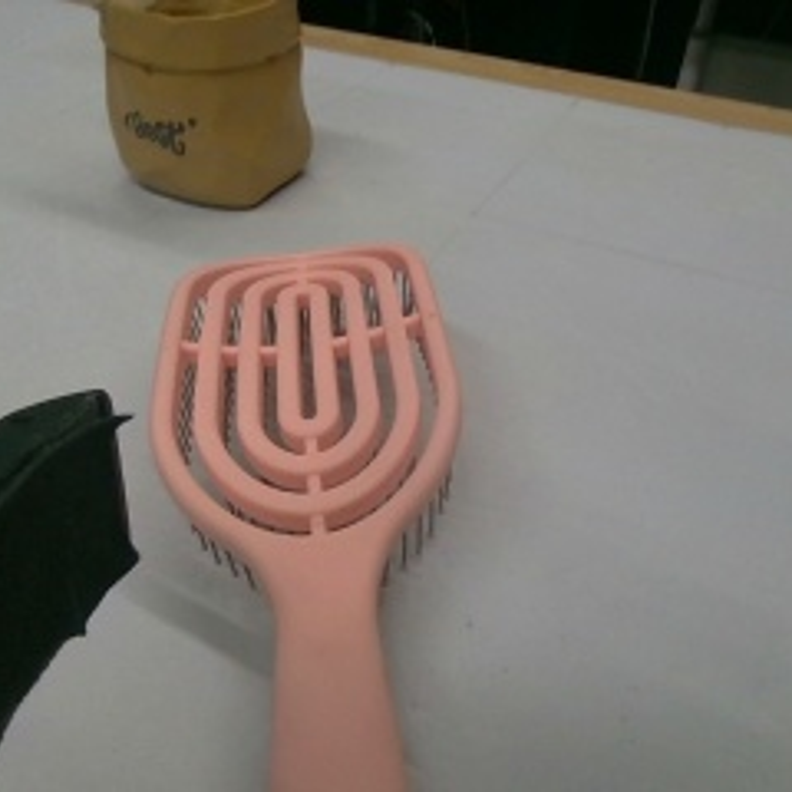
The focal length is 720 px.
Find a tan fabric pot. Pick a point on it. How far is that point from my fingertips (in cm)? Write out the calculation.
Where the fingertips would meet: at (470, 437), depth ~ 11.2 cm
Tan fabric pot: at (202, 94), depth ~ 26.9 cm
Ahead = object depth - fingertip depth = 26.9 - 11.2 = 15.7 cm
Right of the fingertips ~ -8.8 cm
Down from the fingertips ~ -12.0 cm
Straight-line distance = sqrt(ahead**2 + right**2 + down**2) = sqrt(15.7**2 + (-8.8)**2 + (-12.0)**2) = 21.6 cm
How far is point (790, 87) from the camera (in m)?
1.473
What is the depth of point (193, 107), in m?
0.272
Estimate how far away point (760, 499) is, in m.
0.191
